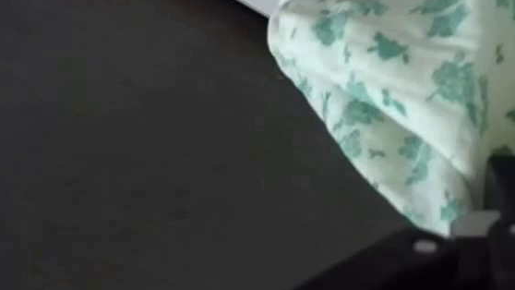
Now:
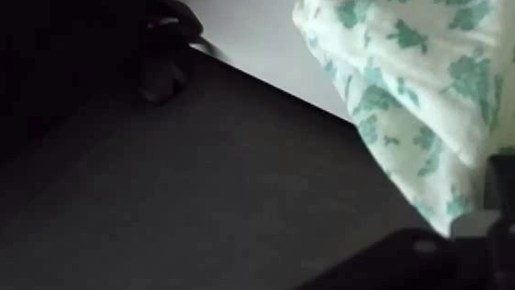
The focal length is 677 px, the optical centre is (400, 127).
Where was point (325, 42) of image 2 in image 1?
moved
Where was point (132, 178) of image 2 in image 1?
out of view
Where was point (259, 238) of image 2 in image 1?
out of view
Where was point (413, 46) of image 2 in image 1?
moved
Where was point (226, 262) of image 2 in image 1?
out of view
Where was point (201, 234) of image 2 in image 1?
out of view
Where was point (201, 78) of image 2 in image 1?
out of view
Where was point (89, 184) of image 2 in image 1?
out of view
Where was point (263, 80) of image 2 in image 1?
out of view
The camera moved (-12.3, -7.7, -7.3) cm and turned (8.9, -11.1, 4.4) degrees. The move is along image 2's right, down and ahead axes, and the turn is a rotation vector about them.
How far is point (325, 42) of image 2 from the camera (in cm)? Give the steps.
Match in image 1: it moved, so can't triangulate
Depth by eye: about 18.7 cm
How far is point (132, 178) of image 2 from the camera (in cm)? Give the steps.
Match in image 1: out of view, so can't triangulate
Depth by eye: about 69.1 cm
